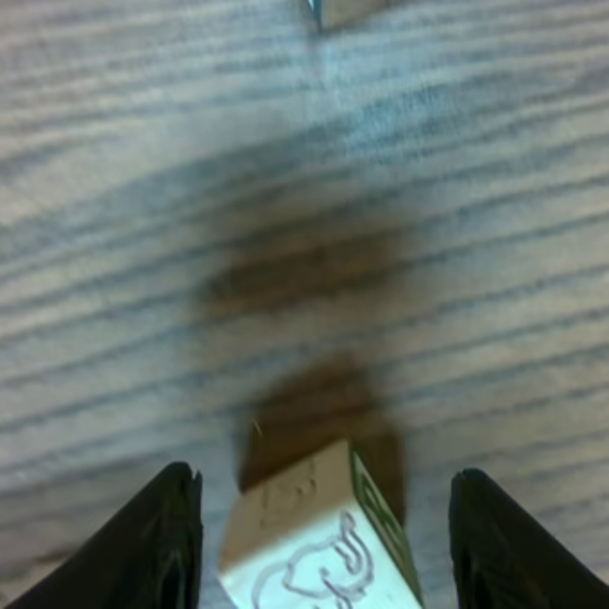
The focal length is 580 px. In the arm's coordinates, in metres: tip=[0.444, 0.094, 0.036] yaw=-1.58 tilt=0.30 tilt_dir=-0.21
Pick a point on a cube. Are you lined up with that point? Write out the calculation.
Cube: at (316, 547)
Where the gripper would land: (330, 411)
Offset right in the image ~ -0.003 m
Offset up in the image ~ -0.012 m
Image right, in the arm's axes = (cos(yaw), sin(yaw)) = (cos(-1.58), sin(-1.58)) = (-0.009, -1.000)
Image up, in the arm's axes = (-sin(yaw), cos(yaw)) = (1.000, -0.009)
Move = offset right * image right + offset up * image up = -0.003 * (-0.009, -1.000) + (-0.012) * (1.000, -0.009) = (-0.012, 0.003) m
Goal = tip + move = (0.444, 0.094) + (-0.012, 0.003) = (0.432, 0.097) m
Length of the move = sqrt((-0.012)**2 + 0.003**2) = 0.012 m
Lined up (within 0.02 m)? 0.012 < 0.02, so yes
